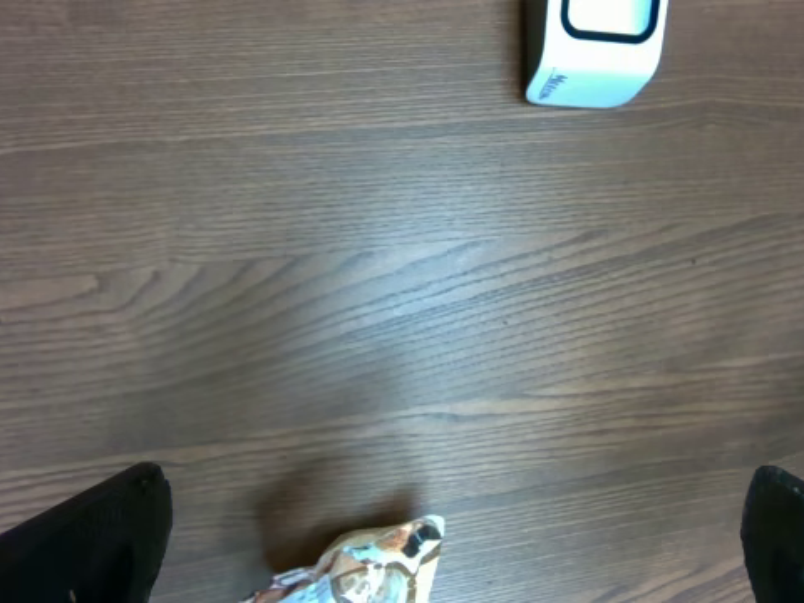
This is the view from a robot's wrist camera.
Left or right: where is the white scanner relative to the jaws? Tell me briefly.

Going by the photo, right.

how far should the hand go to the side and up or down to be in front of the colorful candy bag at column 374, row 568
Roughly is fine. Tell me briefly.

Shift 2 inches left and 9 inches down.

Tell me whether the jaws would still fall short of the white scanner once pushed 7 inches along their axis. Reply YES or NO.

YES

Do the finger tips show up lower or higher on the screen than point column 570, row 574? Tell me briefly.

In the frame, the finger tips appear higher than point column 570, row 574.

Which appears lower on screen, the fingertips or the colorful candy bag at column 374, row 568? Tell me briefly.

The colorful candy bag at column 374, row 568 is lower in the photo.

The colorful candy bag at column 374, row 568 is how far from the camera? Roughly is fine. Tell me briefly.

I'd say 13 inches.

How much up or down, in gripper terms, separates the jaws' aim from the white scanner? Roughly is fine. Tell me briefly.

A correction of 3 inches up.

